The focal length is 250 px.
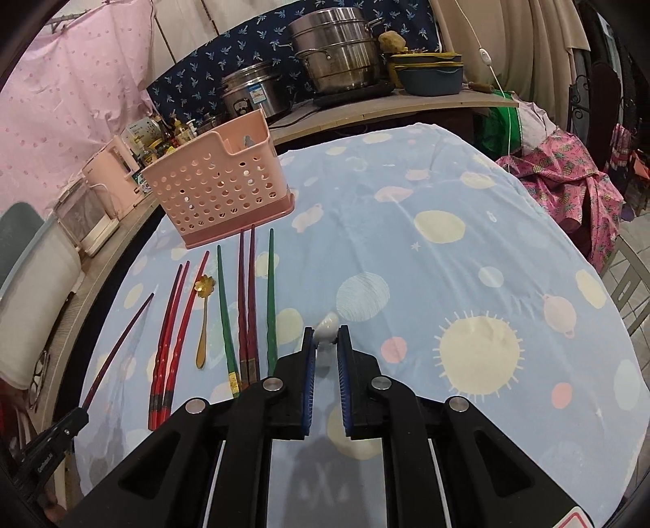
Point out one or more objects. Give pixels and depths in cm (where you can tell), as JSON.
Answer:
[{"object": "holder", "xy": [219, 195], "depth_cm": 30.3}, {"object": "white ceramic spoon", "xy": [327, 327]}]

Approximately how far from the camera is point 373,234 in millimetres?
255

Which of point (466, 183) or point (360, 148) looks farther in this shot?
point (360, 148)

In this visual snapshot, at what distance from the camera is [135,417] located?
179 millimetres

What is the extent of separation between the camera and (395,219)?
262 millimetres

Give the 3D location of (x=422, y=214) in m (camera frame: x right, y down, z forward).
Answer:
(0.105, -0.065, 0.257)

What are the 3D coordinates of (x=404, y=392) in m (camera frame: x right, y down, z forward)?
(0.023, 0.036, 0.067)

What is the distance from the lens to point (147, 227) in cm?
51.8

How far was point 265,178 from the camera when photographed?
0.306 m

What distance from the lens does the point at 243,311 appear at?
0.772 ft

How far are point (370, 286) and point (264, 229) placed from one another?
17.6 centimetres

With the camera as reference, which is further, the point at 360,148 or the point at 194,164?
the point at 360,148

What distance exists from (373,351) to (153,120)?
152.5cm

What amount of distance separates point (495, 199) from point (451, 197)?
0.057 meters

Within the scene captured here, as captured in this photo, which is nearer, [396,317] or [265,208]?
[396,317]

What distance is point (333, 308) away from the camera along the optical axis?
0.211 metres

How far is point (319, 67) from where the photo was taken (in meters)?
0.621

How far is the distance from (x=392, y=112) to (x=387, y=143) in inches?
8.40
